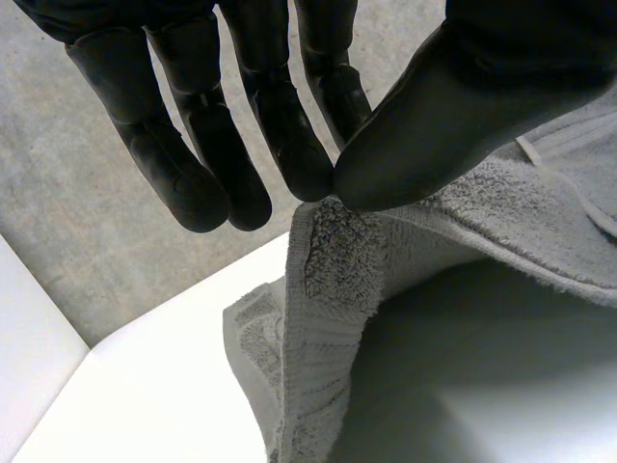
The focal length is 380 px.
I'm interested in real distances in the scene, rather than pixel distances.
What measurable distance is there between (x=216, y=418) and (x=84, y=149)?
1.814 feet

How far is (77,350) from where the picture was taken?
2.124 feet

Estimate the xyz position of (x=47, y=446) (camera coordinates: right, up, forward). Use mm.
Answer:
(-285, -231, 409)

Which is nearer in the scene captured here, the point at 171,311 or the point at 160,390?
the point at 160,390

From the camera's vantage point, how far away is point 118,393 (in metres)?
0.447

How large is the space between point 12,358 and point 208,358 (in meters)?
0.311

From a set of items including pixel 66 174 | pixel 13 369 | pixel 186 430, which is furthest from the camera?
pixel 66 174

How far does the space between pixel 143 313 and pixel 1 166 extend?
0.343 metres

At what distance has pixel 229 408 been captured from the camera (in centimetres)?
31.0

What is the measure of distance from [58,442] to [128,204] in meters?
0.397

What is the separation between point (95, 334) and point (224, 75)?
0.533 meters

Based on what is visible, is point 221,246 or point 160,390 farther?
point 221,246

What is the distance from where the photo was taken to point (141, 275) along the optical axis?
0.707 metres

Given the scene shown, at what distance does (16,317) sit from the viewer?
1.844 ft

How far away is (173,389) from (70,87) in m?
0.541

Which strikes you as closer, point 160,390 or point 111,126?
point 160,390

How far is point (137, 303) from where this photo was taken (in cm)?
71.3

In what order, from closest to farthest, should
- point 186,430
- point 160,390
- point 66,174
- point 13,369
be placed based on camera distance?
point 186,430
point 160,390
point 13,369
point 66,174

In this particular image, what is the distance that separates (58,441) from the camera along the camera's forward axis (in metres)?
0.407

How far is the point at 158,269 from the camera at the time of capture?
2.339 feet

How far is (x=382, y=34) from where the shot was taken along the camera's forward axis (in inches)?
29.13

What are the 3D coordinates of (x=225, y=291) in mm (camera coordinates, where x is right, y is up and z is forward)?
(-136, -92, 611)

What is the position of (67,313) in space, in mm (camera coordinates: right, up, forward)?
(-439, -143, 683)
